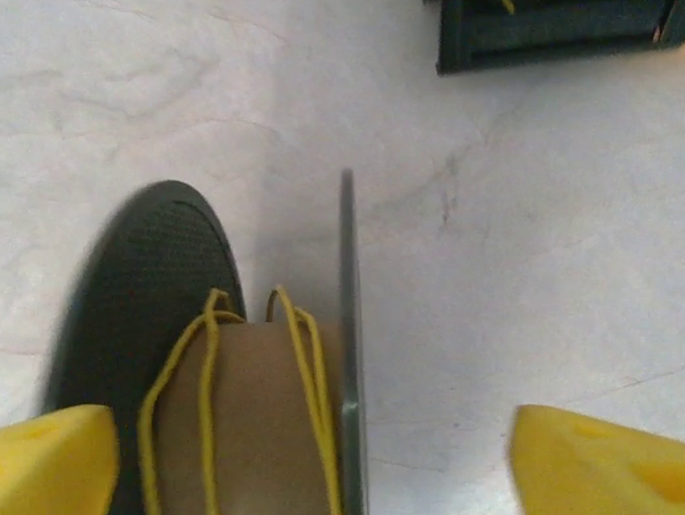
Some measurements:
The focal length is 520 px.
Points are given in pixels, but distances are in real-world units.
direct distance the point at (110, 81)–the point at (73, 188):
69 millimeters
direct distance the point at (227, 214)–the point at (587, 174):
202 millimeters
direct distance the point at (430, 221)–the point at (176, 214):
153 millimeters
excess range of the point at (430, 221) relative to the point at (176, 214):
106 millimeters
